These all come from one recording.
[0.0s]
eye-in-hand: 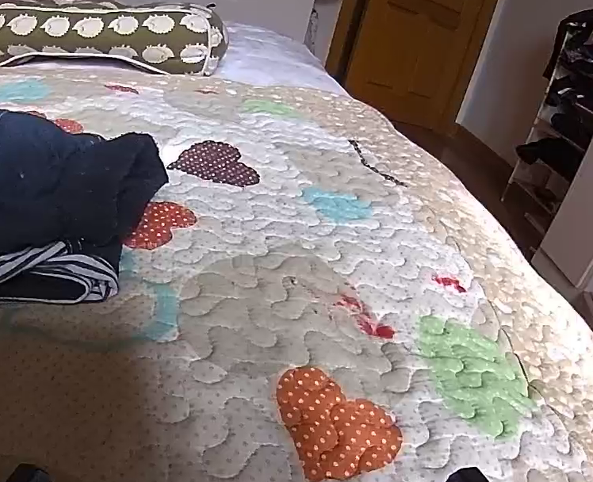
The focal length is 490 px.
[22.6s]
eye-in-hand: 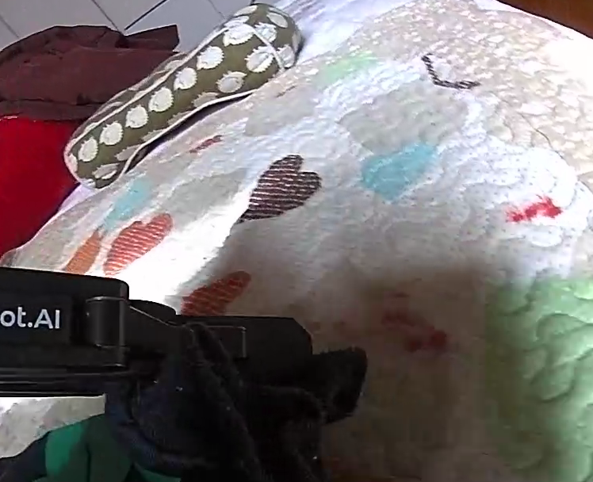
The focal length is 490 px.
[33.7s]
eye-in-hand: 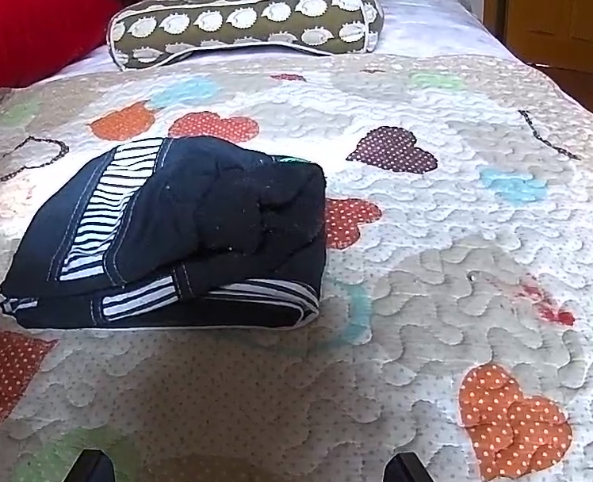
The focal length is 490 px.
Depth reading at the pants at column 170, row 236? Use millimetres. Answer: 237 millimeters
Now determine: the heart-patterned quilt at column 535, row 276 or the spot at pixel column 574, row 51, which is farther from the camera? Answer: the spot at pixel column 574, row 51
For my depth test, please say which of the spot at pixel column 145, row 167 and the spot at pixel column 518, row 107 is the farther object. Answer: the spot at pixel column 518, row 107
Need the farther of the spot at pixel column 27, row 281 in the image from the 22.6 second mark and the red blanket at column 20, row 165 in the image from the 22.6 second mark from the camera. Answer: the red blanket at column 20, row 165 in the image from the 22.6 second mark
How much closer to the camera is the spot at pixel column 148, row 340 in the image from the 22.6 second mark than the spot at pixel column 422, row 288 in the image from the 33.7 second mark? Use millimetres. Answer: 154 millimeters
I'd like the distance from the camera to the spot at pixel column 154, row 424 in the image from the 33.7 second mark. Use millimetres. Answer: 203 millimeters
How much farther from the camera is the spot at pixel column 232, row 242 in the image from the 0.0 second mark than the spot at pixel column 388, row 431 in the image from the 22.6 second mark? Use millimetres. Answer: 132 millimeters
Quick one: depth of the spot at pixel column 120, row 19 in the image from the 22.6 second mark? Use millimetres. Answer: 1972 millimeters
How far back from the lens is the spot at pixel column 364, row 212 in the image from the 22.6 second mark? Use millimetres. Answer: 285 millimeters
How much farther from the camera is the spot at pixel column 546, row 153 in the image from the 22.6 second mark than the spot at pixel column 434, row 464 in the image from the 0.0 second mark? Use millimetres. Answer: 40 millimeters
